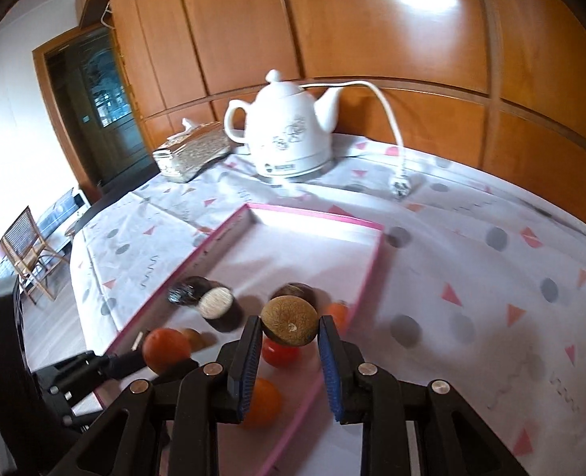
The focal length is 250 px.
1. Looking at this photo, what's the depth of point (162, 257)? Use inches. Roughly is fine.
~13 inches
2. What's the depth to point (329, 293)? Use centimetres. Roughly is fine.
~23 centimetres
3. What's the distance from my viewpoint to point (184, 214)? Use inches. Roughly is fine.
~17 inches
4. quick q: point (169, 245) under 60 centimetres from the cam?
Yes
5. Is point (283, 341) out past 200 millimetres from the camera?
No
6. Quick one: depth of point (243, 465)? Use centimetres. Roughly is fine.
~12 centimetres
